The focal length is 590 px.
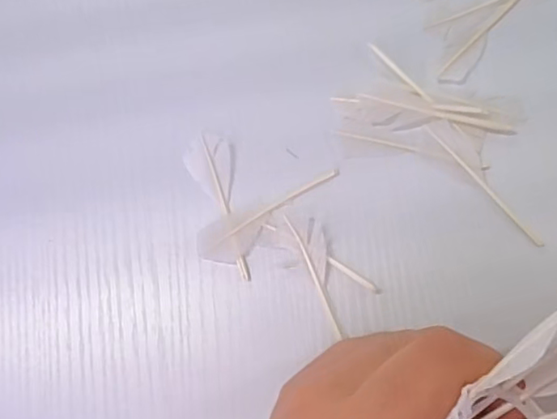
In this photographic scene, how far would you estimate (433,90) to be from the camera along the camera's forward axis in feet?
0.876

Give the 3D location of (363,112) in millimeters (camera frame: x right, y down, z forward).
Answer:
(39, -45, 268)

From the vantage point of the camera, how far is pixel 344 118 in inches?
10.61

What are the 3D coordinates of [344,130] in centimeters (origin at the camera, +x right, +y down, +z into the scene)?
(3.0, -3.6, 26.8)

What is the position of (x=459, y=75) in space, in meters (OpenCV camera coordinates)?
(0.084, -0.062, 0.268)

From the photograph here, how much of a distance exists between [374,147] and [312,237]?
0.167ft

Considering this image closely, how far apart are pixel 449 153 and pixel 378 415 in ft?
0.454

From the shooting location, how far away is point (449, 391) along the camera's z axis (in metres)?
0.155

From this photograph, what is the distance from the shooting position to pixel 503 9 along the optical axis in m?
0.276

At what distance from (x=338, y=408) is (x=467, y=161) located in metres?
0.136

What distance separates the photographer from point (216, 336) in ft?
3.046

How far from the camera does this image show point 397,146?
265mm

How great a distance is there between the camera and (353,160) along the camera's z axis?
266 mm

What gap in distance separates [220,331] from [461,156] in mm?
729

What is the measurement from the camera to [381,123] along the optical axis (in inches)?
10.45

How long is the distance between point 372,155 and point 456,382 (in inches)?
5.21

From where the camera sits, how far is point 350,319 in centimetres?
25.4
